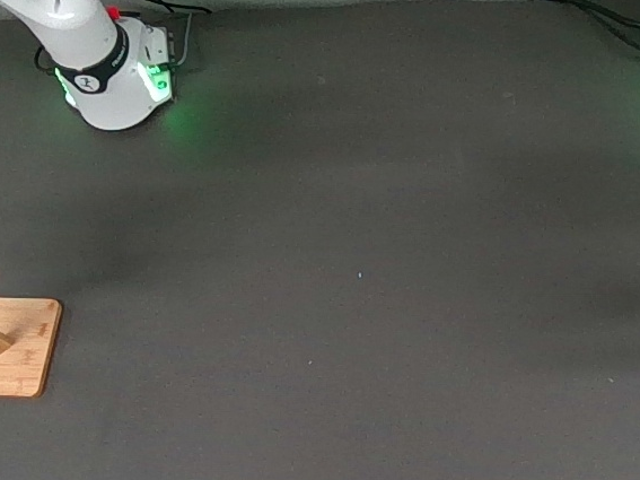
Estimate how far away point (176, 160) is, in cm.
124.2
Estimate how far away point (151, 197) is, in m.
1.218
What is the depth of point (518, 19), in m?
1.308
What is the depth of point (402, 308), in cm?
113.1
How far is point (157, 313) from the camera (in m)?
1.144
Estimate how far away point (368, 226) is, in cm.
118.6
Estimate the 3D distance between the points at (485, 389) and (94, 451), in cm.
57.7
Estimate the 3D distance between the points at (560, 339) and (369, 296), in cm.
29.7
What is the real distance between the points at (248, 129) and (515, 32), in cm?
49.7
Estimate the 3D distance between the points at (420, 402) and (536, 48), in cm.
66.9
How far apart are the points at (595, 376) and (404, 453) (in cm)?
30.2
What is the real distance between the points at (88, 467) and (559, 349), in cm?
70.6
